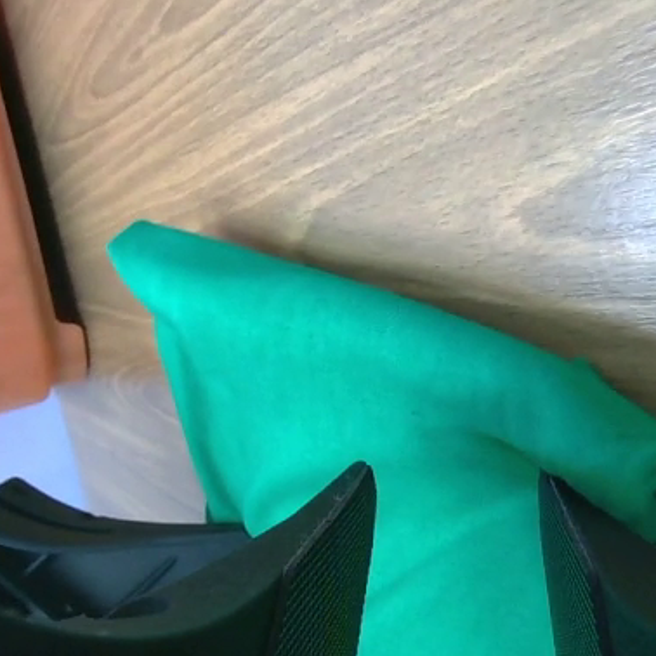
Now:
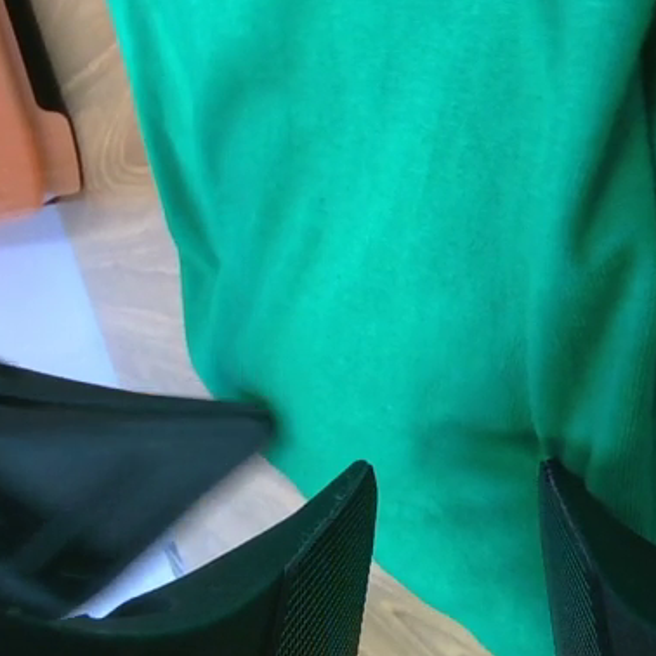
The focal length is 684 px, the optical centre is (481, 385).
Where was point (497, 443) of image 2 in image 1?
moved
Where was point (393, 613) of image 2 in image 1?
out of view
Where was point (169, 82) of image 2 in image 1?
[216, 426]
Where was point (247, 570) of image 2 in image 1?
on the gripper
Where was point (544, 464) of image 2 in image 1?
on the gripper
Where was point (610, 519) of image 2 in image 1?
on the gripper
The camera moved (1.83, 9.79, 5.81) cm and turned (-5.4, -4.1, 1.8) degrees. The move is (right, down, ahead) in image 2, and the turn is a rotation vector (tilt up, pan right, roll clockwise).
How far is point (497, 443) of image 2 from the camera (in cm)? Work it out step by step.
Match in image 1: it moved, so can't triangulate
Estimated depth ≈ 16.1 cm
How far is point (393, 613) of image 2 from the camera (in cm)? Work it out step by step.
Match in image 1: out of view, so can't triangulate
Estimated depth ≈ 28.3 cm
